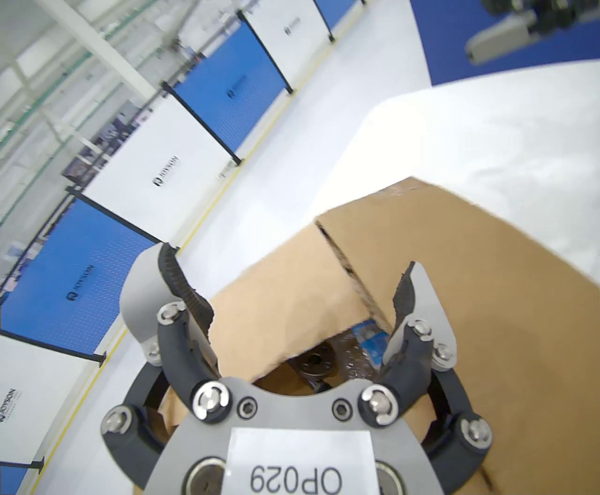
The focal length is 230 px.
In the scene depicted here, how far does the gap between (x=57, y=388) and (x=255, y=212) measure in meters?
2.821

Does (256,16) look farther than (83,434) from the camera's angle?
Yes

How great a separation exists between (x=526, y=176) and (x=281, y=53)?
12.953 feet

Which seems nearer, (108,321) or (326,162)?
(326,162)

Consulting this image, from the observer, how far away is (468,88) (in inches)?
17.16

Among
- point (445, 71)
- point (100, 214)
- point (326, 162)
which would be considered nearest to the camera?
point (445, 71)

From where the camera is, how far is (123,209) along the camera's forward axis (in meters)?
2.237

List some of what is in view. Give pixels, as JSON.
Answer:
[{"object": "blue packet", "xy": [370, 335]}]

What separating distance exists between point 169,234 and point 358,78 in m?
2.641

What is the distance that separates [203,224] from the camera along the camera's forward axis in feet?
8.381

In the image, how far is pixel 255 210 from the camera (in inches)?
78.09

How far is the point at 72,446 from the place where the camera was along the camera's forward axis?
179.4 centimetres

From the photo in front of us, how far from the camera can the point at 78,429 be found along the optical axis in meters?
1.883

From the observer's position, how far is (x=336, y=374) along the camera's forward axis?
27.7 cm

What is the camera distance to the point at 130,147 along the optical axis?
2.177m

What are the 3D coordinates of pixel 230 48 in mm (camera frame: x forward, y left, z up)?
(2605, 733, 2472)

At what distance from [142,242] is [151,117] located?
1315 millimetres

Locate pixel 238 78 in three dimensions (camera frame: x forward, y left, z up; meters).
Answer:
(2.740, 0.657, 2.189)
